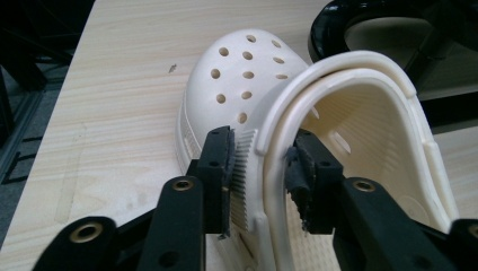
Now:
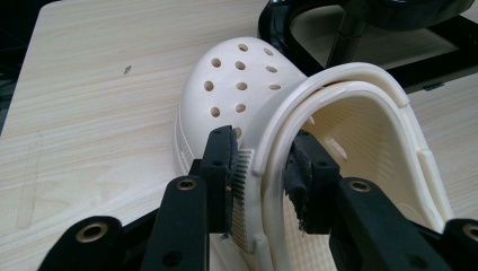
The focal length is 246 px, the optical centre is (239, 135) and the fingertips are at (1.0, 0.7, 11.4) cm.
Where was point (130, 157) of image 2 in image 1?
[169, 161]
